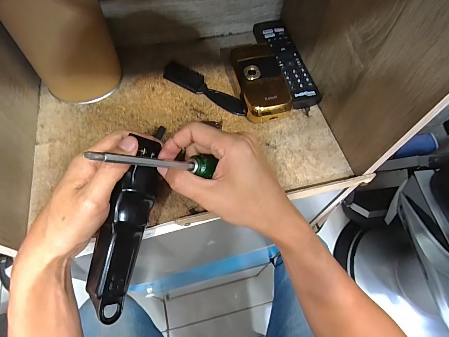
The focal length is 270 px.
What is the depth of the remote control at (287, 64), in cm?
41.7
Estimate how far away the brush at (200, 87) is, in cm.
39.2
